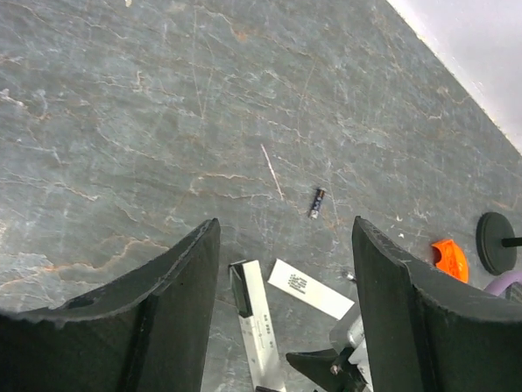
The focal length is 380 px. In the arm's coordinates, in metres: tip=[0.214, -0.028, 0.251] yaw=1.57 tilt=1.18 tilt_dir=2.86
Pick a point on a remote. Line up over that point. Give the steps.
Remote: pixel (261, 323)
Spot straight below the gripper: (141, 253)
Error right in the image ≈ 0.115 m
Error up in the image ≈ -0.067 m
Image right, in the arm's axes = (cos(yaw), sin(yaw)) = (cos(1.57), sin(1.57)) = (0.001, 1.000)
Image up, in the arm's axes = (-sin(yaw), cos(yaw)) = (-1.000, 0.001)
Move = error right × image right + error up × image up = 0.115 × (0.001, 1.000) + (-0.067) × (-1.000, 0.001) = (0.067, 0.115) m
Goal = tip + move = (0.214, -0.028) + (0.067, 0.115) = (0.281, 0.087) m
Distance to move = √(0.067² + 0.115²) = 0.133 m
Lined up to begin with (within 0.02 m)? 0.133 ≥ 0.02, so no
